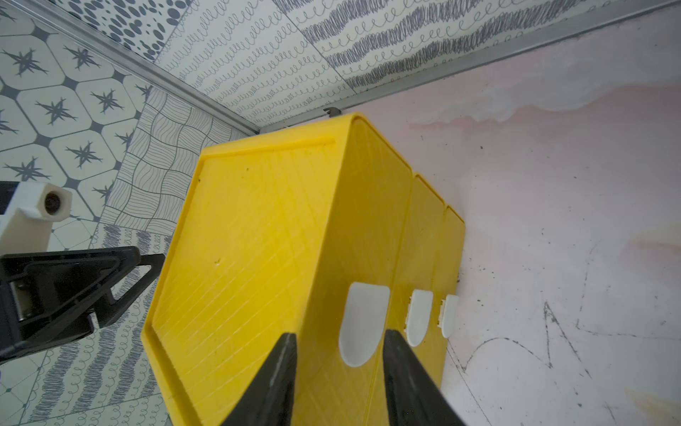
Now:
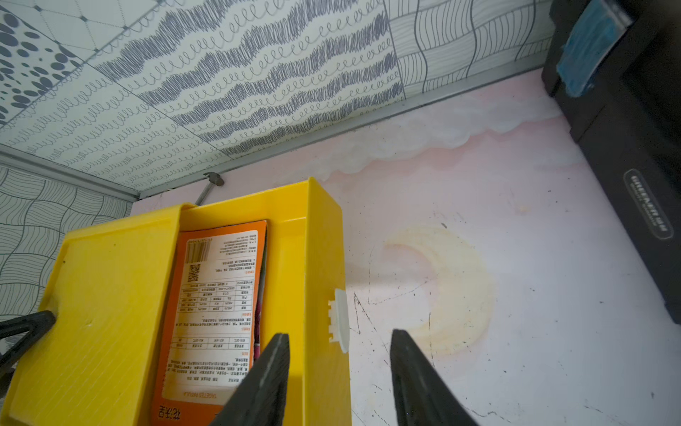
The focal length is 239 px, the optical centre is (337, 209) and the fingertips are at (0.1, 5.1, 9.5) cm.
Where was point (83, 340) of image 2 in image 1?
[210, 282]
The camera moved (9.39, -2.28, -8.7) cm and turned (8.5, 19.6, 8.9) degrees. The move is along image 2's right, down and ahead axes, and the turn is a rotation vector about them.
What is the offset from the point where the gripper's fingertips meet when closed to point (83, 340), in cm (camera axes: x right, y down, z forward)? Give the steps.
Same point in image 1: (210, 282)
Lens distortion: small, but non-square pixels can throw off triangulation
Estimated depth ≈ 20.9 cm
Right of the camera ≈ -22.3 cm
Down from the camera ≈ 10.7 cm
From the fingertips = (right, down, depth) − fingertips = (-22.3, 10.7, 20.9) − (0.1, 5.1, 9.5) = (-22.4, 5.6, 11.4) cm
Would the fingertips close on that exact spot? no
